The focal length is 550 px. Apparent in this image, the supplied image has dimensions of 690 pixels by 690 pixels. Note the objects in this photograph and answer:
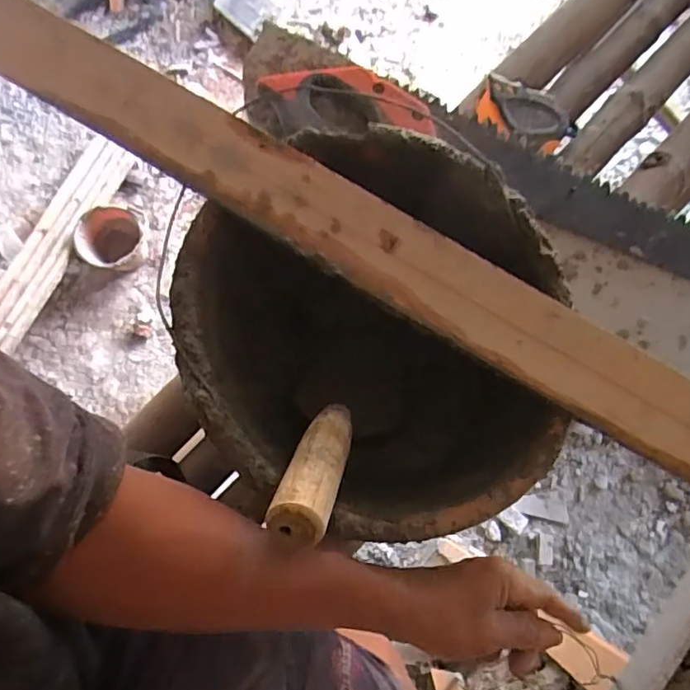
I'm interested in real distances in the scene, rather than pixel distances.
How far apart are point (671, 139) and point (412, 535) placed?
56.9 centimetres

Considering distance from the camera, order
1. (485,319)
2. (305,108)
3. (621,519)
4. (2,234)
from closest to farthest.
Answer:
(485,319), (305,108), (621,519), (2,234)

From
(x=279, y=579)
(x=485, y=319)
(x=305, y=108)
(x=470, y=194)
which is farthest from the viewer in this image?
(x=305, y=108)

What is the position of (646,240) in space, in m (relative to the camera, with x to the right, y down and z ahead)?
(0.289, -0.099, 0.509)

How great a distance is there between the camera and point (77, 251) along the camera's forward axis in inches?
95.04

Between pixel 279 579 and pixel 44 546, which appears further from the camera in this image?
pixel 279 579

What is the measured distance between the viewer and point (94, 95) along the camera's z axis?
1.342ft

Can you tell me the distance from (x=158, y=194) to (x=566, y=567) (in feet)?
7.602

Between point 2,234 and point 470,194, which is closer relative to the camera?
point 470,194

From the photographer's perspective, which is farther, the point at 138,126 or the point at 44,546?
the point at 138,126

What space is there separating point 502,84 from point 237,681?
0.597m

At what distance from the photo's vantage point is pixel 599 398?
33.4cm

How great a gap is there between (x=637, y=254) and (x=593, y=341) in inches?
8.71

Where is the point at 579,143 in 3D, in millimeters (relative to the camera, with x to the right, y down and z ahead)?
(271, -230, 629)

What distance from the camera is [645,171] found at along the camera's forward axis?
2.034 feet

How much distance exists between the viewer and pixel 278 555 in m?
0.320

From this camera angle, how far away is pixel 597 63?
25.77 inches

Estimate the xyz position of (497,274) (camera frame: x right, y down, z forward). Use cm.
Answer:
(10.0, -4.4, 35.3)

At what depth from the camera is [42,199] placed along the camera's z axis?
8.497ft

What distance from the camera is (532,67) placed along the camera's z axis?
2.243 ft

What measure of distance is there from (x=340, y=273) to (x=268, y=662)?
29.7 cm

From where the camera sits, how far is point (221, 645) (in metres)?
0.400

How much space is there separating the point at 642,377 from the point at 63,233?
2559 millimetres
